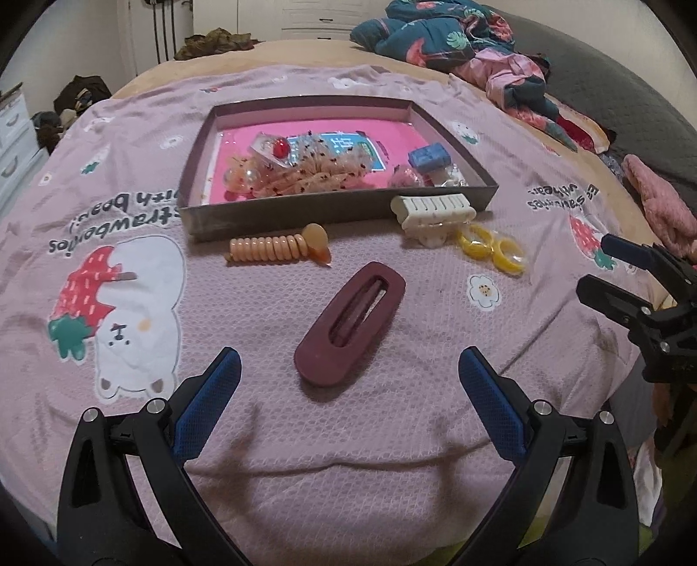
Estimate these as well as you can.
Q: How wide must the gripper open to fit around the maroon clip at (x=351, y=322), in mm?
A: 36
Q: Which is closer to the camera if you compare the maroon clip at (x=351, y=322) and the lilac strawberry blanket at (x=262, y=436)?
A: lilac strawberry blanket
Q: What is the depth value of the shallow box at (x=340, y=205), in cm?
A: 20.8
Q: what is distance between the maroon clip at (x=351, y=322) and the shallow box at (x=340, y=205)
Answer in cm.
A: 9.9
